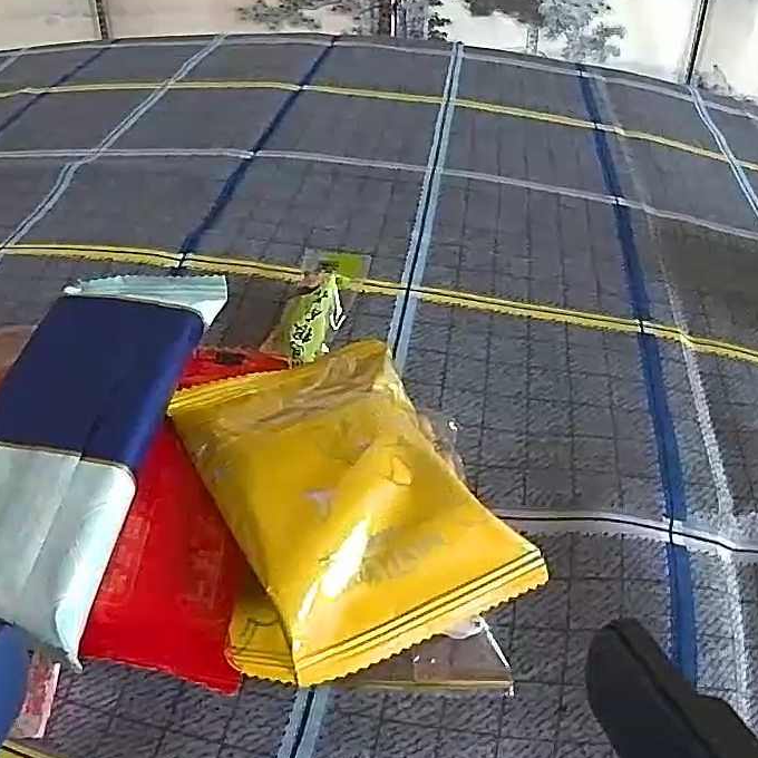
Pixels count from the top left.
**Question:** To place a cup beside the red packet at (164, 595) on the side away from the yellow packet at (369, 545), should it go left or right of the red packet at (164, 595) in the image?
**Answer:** left

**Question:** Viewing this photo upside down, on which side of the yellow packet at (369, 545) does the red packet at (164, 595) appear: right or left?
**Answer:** right

